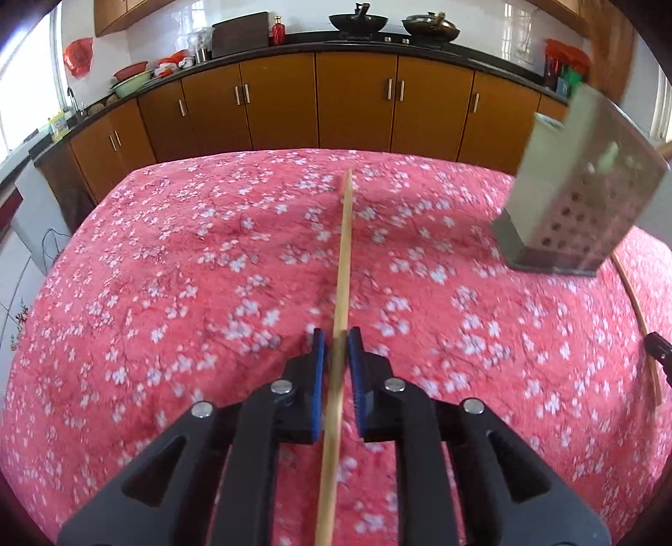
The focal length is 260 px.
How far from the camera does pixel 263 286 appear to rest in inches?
5.88

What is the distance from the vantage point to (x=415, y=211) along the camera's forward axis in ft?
0.636

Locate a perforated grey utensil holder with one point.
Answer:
[579, 185]

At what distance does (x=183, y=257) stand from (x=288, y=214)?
0.279 feet

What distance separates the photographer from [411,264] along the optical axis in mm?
160

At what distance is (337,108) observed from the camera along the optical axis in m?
1.076

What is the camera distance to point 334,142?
122.3 centimetres

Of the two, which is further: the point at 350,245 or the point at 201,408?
the point at 350,245

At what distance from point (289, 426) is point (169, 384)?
88 millimetres

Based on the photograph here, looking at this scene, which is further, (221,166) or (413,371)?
(221,166)

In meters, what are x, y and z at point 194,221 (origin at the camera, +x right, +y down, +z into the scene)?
(-0.116, -0.044, 0.188)

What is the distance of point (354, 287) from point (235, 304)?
0.229 feet

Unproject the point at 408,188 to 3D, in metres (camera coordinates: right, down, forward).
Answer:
(0.065, -0.076, 0.213)

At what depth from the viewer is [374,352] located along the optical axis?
0.124 metres

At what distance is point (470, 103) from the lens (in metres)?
0.931

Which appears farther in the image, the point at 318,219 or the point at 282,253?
the point at 318,219

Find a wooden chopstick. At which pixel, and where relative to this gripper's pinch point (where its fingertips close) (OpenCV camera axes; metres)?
(343, 261), offset (0.005, -0.043, 0.022)

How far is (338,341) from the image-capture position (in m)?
0.122

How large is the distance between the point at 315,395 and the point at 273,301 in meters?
0.075
